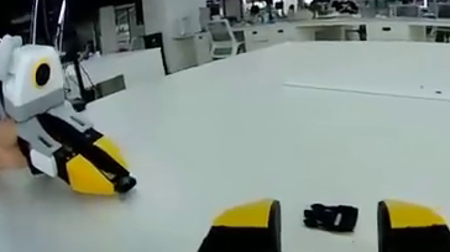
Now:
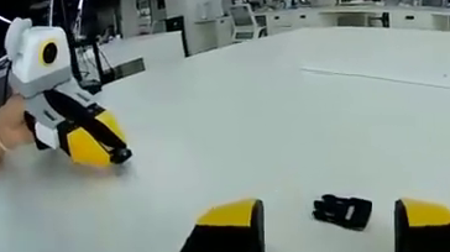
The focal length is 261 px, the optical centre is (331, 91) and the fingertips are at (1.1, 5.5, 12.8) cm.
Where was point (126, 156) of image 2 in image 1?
[130, 184]
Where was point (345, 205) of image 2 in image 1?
[333, 212]
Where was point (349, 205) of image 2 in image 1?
[337, 212]
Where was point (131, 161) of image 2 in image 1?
[135, 188]
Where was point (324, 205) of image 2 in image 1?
[314, 214]
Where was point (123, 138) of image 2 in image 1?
[124, 166]
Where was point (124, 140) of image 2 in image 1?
[126, 167]
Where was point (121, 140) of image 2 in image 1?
[123, 167]
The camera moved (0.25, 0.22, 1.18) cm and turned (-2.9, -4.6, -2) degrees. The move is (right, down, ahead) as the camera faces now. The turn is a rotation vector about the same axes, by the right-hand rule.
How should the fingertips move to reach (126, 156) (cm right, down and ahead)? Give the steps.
Same point in image 1: (130, 184)
Lens distortion: too large to triangulate
Depth by eye ≈ 17.0 cm
Right of the camera ≈ -17.9 cm
Down from the camera ≈ 5.6 cm
From the fingertips = (right, down, depth) − fingertips = (-17.9, 5.6, 17.0) − (1.1, 5.5, 12.8) = (-19.0, 0.1, 4.2) cm
Between the fingers? no
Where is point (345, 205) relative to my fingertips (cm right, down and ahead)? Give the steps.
Same point in image 1: (333, 212)
Lens distortion: too large to triangulate
Depth by eye ≈ 13.4 cm
Right of the camera ≈ 0.7 cm
Down from the camera ≈ 6.2 cm
From the fingertips = (right, down, depth) − fingertips = (0.7, 6.2, 13.4) − (1.1, 5.5, 12.8) = (-0.4, 0.7, 0.6) cm
Between the fingers? maybe
